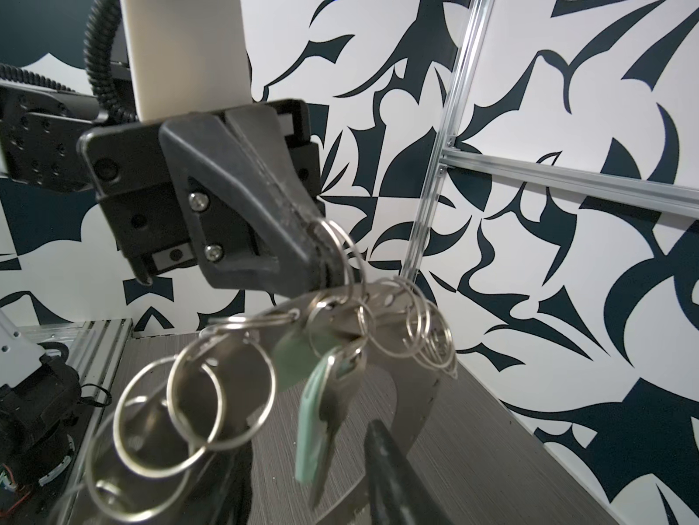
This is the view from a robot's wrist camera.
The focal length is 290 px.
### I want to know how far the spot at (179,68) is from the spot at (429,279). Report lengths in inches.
31.6

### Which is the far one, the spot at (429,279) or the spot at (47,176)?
spot at (429,279)

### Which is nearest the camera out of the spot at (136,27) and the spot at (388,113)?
spot at (136,27)

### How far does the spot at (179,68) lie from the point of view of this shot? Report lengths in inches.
4.3

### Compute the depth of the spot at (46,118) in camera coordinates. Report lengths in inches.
6.2

